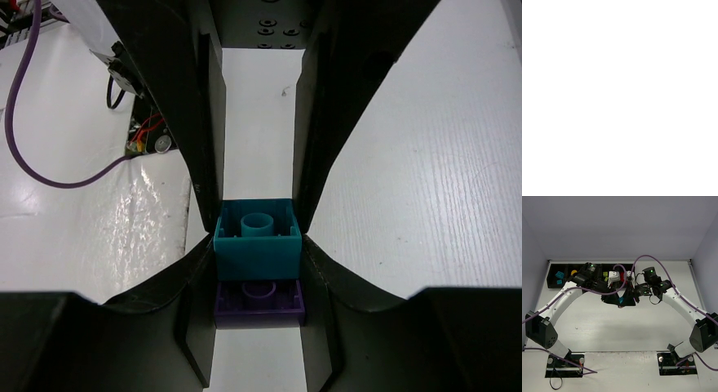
**In terms of distance to the camera, which is greater: pixel (314, 244) or pixel (394, 25)? Format: JSON**
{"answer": "pixel (314, 244)"}

**Let me check the distance from the purple brick at pixel (259, 301) to pixel (149, 377). (in m) Format: JSON**
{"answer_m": 0.060}

**Which has the larger depth value, pixel (142, 261) or pixel (149, 377)? Format: JSON**
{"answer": "pixel (142, 261)"}

**Estimate how far from the lens the purple brick at pixel (259, 301) is. (in m) Format: JSON**
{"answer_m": 0.117}

**distance pixel (314, 244) and pixel (60, 104)
(in m) Format: JSON**
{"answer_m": 0.690}

**the depth at pixel (60, 104), in m? Format: JSON**
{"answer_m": 0.636}

